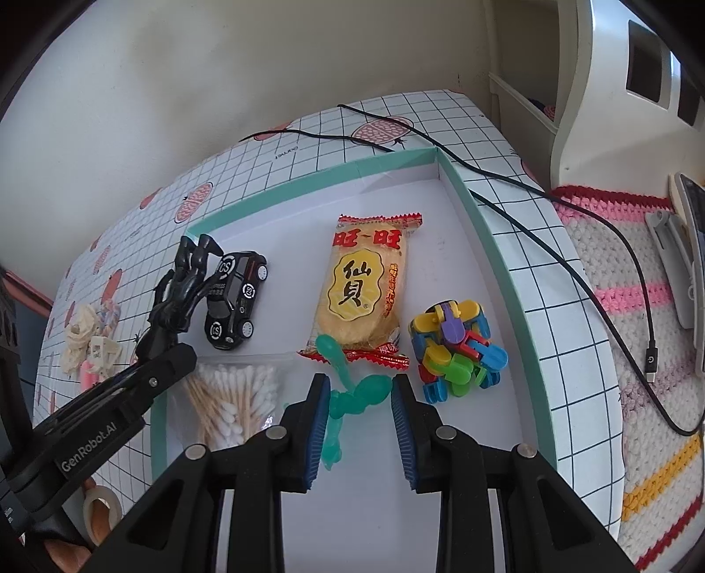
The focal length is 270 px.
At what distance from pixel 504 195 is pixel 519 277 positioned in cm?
7.4

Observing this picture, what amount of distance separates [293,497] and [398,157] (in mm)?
236

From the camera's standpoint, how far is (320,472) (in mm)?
128

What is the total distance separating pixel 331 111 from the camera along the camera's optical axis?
298mm

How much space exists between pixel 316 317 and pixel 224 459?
89 millimetres

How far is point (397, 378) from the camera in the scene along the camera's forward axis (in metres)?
0.11

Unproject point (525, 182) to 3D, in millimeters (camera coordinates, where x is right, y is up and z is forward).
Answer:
(137, 105, 172)

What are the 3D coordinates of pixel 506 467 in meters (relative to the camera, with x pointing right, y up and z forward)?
(0.044, -0.047, 0.062)

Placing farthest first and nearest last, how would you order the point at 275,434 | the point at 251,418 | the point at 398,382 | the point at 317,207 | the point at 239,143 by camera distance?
the point at 239,143 > the point at 317,207 > the point at 251,418 > the point at 398,382 > the point at 275,434

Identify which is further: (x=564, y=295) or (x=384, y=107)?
(x=384, y=107)

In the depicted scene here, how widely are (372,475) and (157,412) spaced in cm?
15.1

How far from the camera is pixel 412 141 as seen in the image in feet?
0.74

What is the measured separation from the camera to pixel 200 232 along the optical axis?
0.21 meters

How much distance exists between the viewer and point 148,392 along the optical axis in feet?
0.35

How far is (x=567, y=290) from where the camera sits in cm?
13.3

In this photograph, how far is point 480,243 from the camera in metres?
0.14
